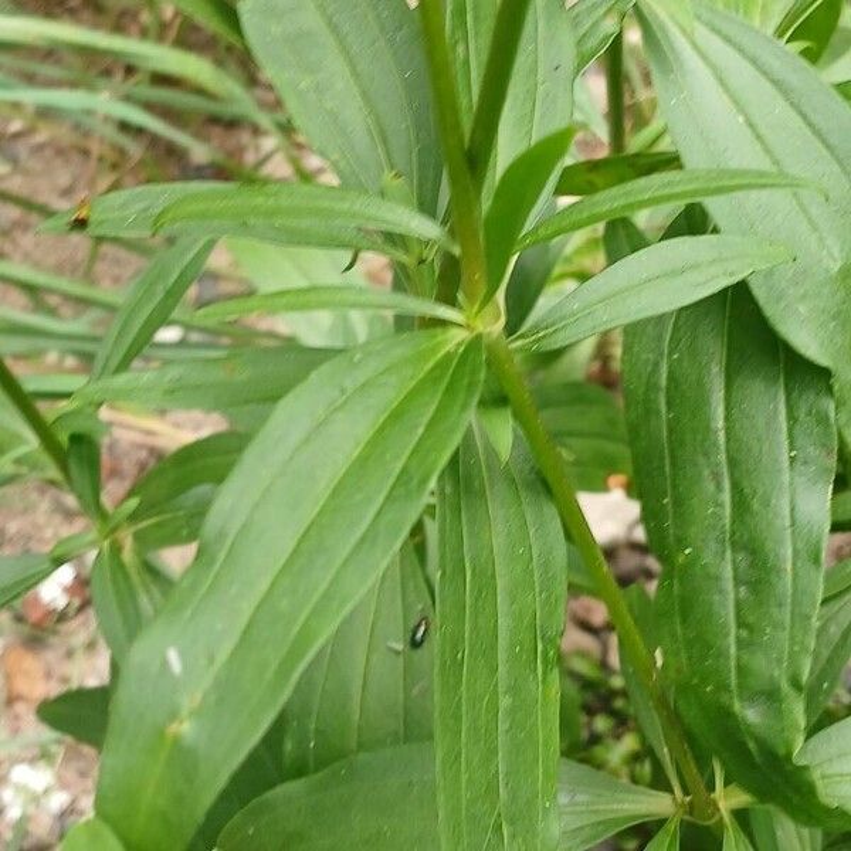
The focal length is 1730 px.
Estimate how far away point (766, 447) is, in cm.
27.8
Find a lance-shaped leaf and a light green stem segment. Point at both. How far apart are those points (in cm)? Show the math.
Lance-shaped leaf: pixel (735, 528), depth ≈ 27.8 cm
Light green stem segment: pixel (599, 569), depth ≈ 27.5 cm
Gap in the image plane ≈ 2.3 cm
Depth gap = 27.8 − 27.5 = 0.3 cm
Distance = √(gap in the image plane² + depth gap²) = √(2.3² + 0.3²) = 2.3 cm
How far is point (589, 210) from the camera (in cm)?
24.5
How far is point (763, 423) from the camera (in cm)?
27.9
